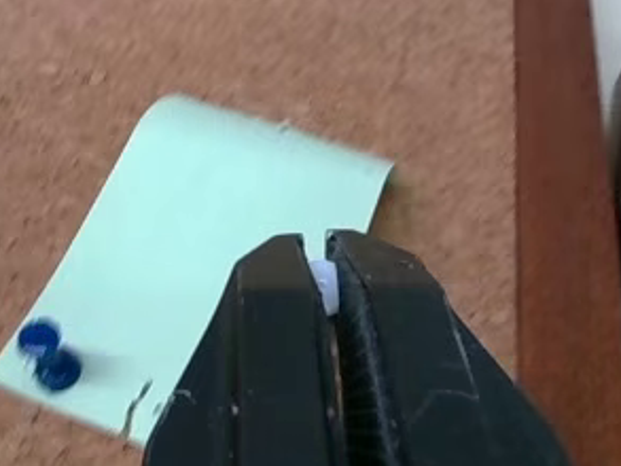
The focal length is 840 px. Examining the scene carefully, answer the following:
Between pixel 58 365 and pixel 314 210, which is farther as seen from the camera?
pixel 314 210

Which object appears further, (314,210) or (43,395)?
(314,210)

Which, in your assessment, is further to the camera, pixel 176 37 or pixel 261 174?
pixel 176 37

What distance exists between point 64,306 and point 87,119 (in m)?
0.05

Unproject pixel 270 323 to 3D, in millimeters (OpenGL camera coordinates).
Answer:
(-4, -8, -76)

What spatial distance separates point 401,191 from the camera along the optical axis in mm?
164

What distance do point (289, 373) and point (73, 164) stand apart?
10.5 centimetres

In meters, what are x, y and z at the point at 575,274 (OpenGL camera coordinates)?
(0.046, -0.007, -0.152)

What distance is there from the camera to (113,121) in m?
0.17

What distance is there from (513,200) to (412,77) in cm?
3.8

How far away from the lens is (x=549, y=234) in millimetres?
158

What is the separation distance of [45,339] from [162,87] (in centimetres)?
7.1

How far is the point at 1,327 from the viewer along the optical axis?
13.8 cm

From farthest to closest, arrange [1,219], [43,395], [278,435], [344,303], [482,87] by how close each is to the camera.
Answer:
[482,87] > [1,219] > [43,395] > [344,303] > [278,435]

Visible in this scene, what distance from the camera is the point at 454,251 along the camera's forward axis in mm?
156

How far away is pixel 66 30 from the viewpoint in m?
0.19

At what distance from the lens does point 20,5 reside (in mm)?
191

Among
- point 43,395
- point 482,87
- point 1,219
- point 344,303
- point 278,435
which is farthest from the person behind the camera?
point 482,87

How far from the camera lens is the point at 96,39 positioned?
185 mm

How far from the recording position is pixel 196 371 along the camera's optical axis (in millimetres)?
75

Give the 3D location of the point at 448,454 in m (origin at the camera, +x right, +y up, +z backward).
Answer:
(0.010, -0.017, -0.065)

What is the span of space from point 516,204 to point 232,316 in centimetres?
9.7

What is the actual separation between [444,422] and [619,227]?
10.9cm
